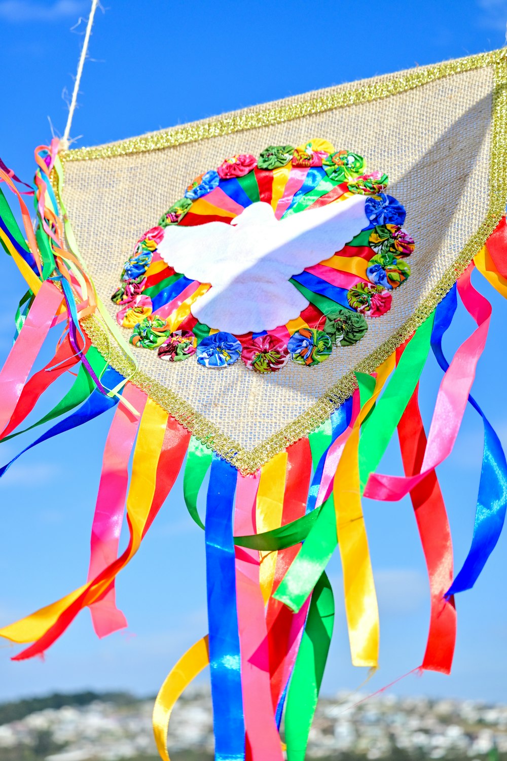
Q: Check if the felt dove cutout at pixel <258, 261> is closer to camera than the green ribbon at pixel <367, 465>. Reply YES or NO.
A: NO.
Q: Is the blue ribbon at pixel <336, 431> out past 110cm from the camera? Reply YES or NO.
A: YES.
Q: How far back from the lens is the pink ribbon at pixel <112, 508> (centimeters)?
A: I'd estimate 129.1cm.
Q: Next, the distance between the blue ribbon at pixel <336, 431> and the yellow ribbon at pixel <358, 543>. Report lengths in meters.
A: roughly 0.177m
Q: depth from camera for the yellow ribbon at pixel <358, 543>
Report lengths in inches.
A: About 45.9in.
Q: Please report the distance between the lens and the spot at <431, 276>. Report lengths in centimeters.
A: 136.8cm.
